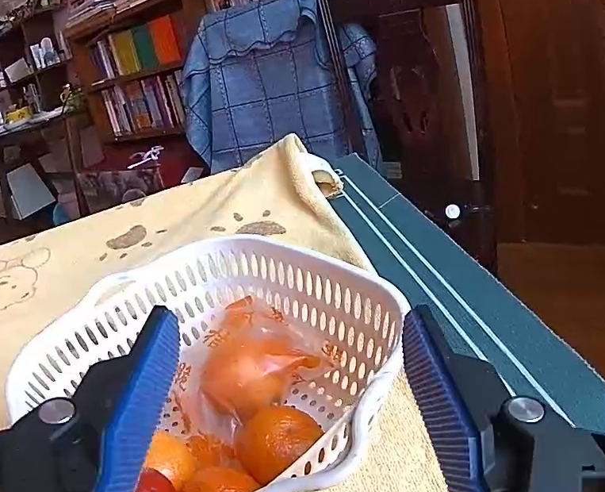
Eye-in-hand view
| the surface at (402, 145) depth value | 122.8 cm. |
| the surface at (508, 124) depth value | 138.9 cm. |
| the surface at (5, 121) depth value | 217.5 cm. |
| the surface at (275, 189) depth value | 47.9 cm. |
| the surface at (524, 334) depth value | 26.2 cm. |
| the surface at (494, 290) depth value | 30.6 cm. |
